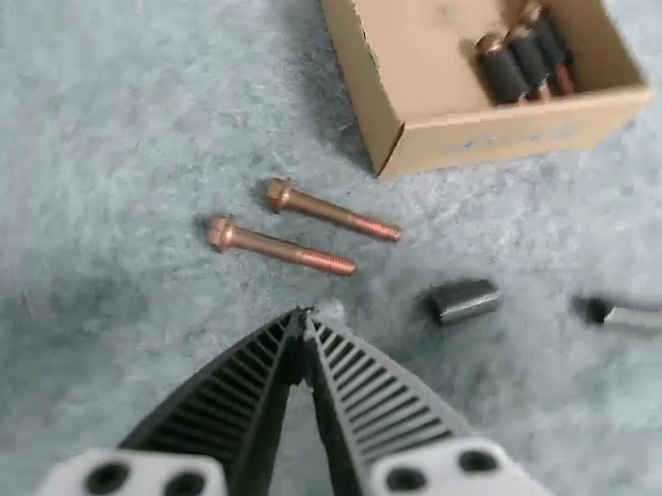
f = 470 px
Depth-wise, which is further back, the surface at column 488, row 137 or the surface at column 483, row 67?
Answer: It's the surface at column 483, row 67.
What's the depth to the surface at column 181, row 482?
Answer: The depth is 71 mm.
Could you check which is nearer to the camera, the surface at column 418, row 455 or the surface at column 639, row 78?
Answer: The nearer one is the surface at column 418, row 455.
